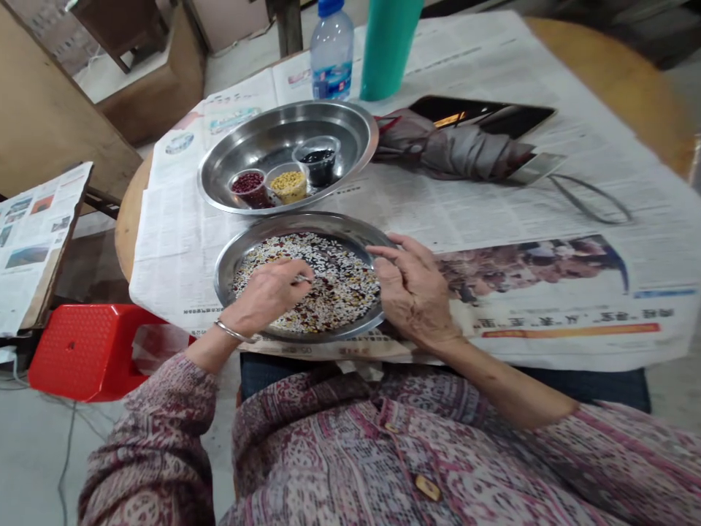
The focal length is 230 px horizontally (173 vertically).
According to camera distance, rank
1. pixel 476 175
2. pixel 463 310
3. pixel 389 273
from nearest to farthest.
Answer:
pixel 389 273 < pixel 463 310 < pixel 476 175

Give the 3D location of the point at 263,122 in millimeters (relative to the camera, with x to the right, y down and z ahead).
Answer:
(-124, -298, 368)

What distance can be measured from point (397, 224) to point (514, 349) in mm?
226

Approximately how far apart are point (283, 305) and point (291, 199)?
0.759ft

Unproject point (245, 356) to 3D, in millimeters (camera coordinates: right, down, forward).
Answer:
(-159, 218, 376)

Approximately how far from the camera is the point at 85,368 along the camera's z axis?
0.326 meters

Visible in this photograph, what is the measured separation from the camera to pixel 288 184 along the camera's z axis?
1.217 feet

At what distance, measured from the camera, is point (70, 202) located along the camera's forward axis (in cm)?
51.3

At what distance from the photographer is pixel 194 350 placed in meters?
0.213

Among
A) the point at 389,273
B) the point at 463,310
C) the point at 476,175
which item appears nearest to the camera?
the point at 389,273

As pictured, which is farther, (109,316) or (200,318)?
(109,316)

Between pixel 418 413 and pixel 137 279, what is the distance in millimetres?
493

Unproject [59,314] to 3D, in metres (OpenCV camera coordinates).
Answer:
(-0.772, 0.204, 0.373)

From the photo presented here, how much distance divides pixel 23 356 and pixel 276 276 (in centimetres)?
111.6

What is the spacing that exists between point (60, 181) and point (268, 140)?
104.4 centimetres

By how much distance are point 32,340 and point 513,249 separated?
1.317 metres

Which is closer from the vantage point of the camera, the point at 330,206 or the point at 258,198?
the point at 258,198

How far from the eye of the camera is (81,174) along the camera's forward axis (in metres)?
0.580

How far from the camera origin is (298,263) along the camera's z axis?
0.303 metres

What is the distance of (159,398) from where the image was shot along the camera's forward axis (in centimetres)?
17.7

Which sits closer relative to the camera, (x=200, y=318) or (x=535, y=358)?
(x=200, y=318)

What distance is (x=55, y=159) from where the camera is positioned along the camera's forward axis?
2.316 feet

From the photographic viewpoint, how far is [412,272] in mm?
315
